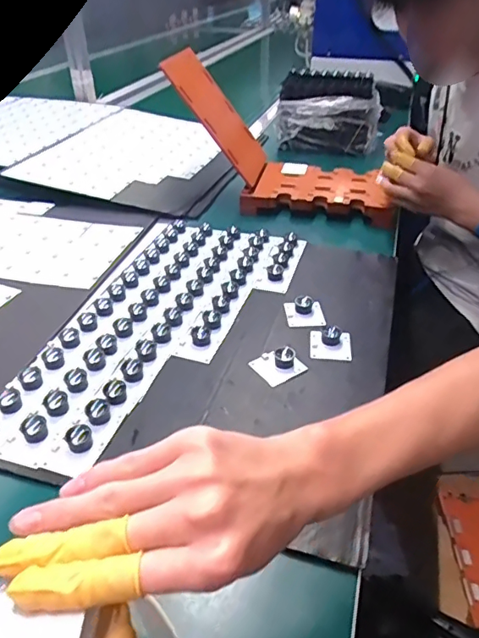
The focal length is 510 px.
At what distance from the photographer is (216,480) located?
0.238 m

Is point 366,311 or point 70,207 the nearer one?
point 366,311

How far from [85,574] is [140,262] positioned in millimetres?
513

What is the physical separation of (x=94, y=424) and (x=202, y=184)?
1.925 ft

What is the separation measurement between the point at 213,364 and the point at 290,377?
0.276 feet

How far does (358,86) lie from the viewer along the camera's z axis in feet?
3.372

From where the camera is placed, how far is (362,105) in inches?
40.03

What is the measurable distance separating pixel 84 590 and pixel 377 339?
431 millimetres

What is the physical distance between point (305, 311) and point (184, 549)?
0.409m

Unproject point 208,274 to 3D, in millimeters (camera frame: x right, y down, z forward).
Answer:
(-41, -58, 671)

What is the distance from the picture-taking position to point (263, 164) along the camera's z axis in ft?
2.942

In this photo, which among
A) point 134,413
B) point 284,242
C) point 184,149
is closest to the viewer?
point 134,413

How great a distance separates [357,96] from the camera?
3.389ft

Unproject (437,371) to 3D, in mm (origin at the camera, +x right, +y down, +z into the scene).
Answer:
(135, 36, 350)

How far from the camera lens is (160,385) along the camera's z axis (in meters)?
0.522

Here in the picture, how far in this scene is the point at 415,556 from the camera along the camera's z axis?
3.042 feet

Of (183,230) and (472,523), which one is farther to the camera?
(472,523)

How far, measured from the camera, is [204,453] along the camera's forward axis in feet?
0.811

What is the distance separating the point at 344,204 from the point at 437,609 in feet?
2.235

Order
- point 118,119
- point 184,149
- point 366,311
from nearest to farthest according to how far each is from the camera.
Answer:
1. point 366,311
2. point 184,149
3. point 118,119

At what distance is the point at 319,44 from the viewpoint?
60.28 inches

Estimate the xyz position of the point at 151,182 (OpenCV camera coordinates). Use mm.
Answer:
(-160, -247, 924)

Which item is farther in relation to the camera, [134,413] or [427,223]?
[427,223]
